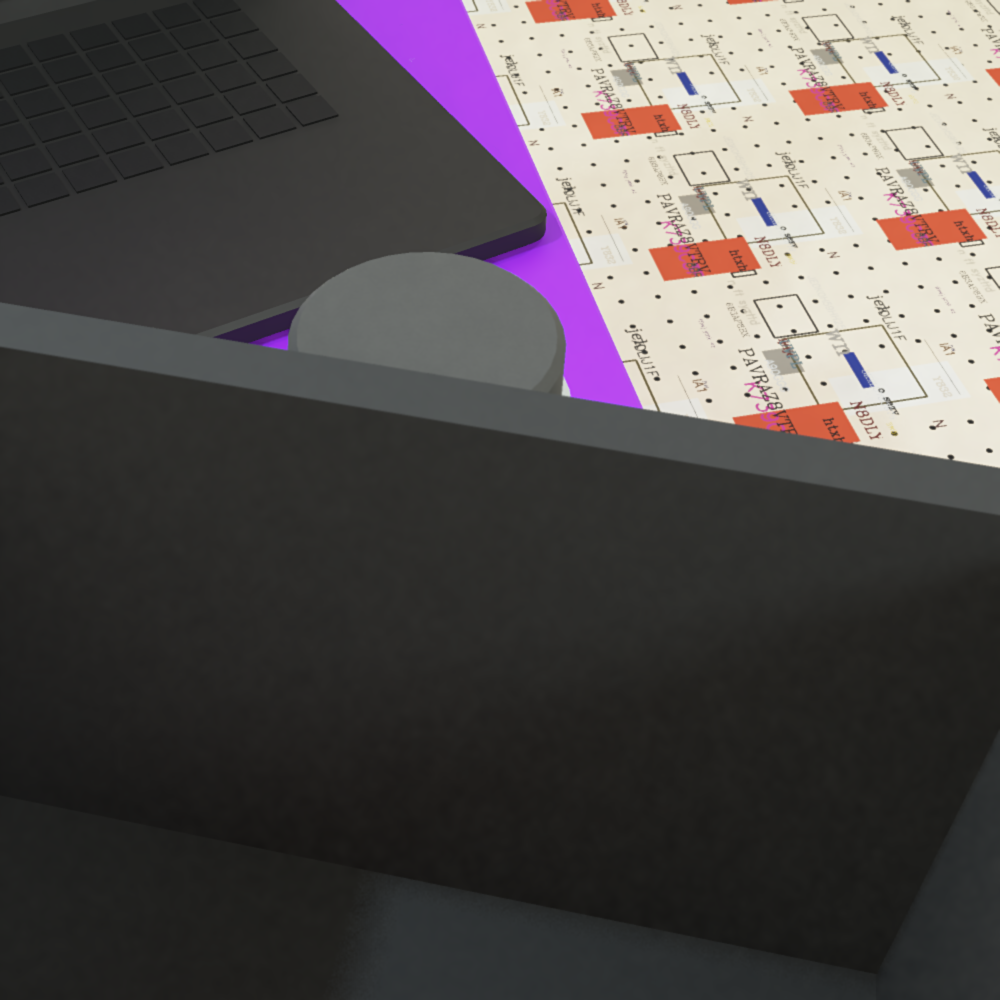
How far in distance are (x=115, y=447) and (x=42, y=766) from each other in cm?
13.2

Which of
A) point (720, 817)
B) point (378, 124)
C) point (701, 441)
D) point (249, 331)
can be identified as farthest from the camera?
point (378, 124)

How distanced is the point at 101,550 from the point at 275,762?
7.6 centimetres

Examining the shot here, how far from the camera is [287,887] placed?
0.38 meters

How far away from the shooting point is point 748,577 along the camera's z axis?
10.74 inches

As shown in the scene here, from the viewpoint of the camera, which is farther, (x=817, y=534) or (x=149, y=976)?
(x=149, y=976)

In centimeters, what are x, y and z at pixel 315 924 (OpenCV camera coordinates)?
(-4.6, 10.7, 37.4)

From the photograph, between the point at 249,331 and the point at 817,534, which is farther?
the point at 249,331

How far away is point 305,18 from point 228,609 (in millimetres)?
418

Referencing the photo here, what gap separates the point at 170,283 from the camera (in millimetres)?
530

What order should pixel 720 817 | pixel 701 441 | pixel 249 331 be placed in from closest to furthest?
pixel 701 441 < pixel 720 817 < pixel 249 331

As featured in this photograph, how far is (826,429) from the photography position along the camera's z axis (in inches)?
55.37

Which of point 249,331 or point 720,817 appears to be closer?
point 720,817

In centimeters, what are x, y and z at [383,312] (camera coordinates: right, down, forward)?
(-2.4, -3.9, 31.0)

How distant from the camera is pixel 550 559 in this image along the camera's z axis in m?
0.28

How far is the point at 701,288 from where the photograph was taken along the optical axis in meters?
1.54

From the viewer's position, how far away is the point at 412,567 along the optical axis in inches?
11.44

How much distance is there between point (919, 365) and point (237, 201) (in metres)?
1.05

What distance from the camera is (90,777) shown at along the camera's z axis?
378 mm

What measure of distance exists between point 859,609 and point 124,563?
14.9 centimetres

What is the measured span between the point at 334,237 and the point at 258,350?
0.29m

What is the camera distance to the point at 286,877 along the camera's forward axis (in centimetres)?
38.2

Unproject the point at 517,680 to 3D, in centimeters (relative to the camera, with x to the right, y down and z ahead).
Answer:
(0.4, 3.8, 31.1)
